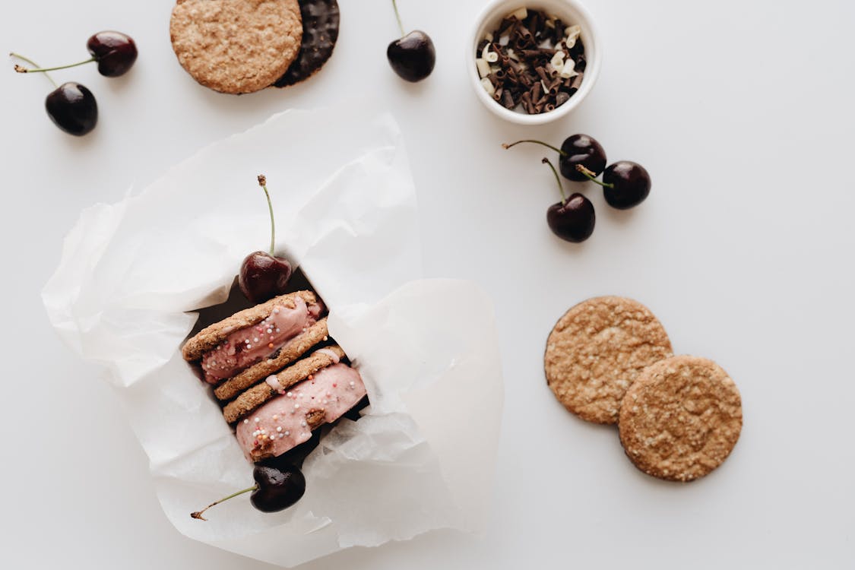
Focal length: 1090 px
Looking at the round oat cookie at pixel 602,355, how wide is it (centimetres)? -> about 6.6 cm
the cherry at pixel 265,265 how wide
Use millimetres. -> about 23 mm
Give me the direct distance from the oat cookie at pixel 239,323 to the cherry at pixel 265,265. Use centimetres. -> about 3.2 cm
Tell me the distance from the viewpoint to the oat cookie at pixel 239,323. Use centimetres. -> about 49.0 cm
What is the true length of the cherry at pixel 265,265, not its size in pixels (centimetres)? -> about 5.7 cm
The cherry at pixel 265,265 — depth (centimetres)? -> about 50.5 cm
